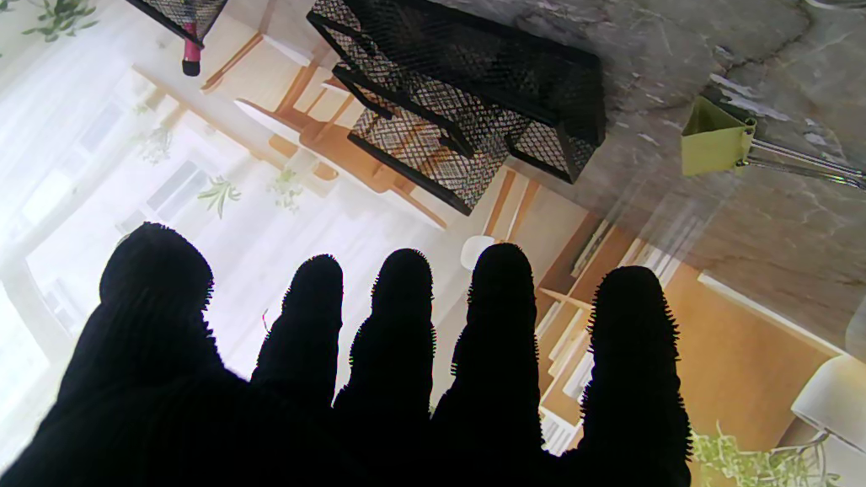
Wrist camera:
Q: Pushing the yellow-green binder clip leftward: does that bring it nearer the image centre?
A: yes
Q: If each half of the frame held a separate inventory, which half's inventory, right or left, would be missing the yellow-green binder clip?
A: left
